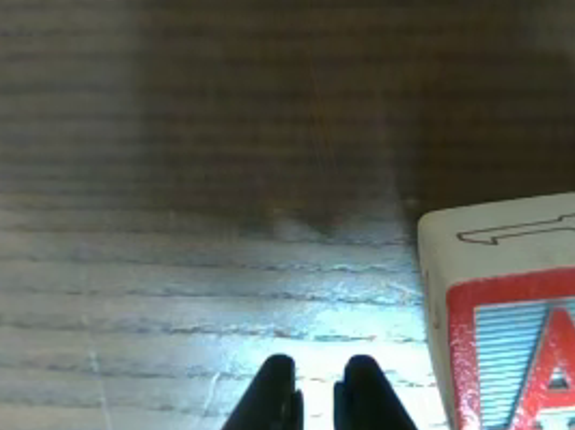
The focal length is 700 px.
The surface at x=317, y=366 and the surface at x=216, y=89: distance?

Approximately 0.052 m.

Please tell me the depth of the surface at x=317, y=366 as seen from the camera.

I'd estimate 0.128 m.

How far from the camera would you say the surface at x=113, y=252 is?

Roughly 0.123 m.

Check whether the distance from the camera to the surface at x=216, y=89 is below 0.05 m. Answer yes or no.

no

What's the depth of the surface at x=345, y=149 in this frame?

Its depth is about 0.116 m.

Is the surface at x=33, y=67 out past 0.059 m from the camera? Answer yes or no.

yes

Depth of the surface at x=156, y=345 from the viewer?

0.128 m from the camera.

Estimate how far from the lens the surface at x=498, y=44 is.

Maybe 0.109 m.

